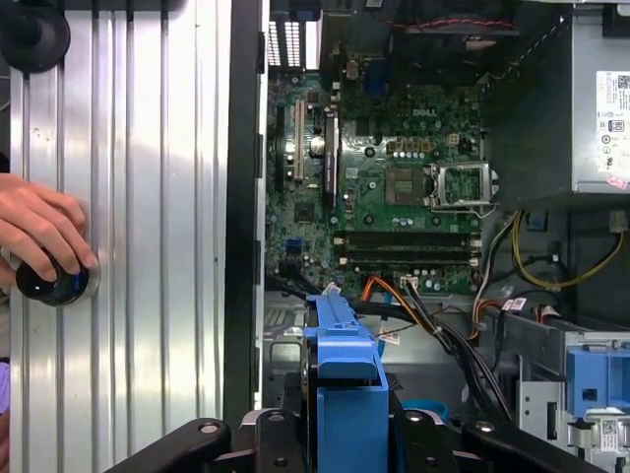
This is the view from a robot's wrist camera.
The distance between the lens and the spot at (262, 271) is 28 cm.
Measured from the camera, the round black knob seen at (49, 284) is 39 cm away.
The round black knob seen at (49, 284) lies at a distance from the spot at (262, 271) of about 26 cm.
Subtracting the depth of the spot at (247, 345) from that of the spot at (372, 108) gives 16 cm.
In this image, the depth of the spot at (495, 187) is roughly 41 cm.
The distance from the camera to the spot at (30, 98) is 45 cm.
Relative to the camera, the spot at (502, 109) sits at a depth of 40 cm.
